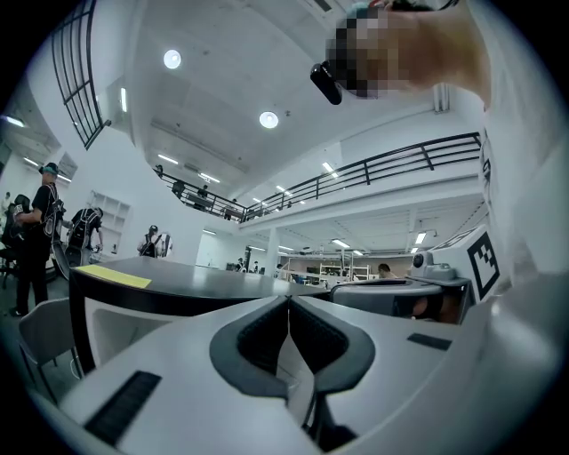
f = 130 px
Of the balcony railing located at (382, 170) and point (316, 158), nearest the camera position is the balcony railing located at (382, 170).
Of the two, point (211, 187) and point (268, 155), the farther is point (211, 187).
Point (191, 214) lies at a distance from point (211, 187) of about 3.37 metres.
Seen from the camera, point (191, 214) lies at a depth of 3.17 metres.
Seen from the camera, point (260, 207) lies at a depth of 5.10 metres.
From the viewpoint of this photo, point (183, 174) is 4.98 metres away.
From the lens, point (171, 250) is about 2.58 metres away.
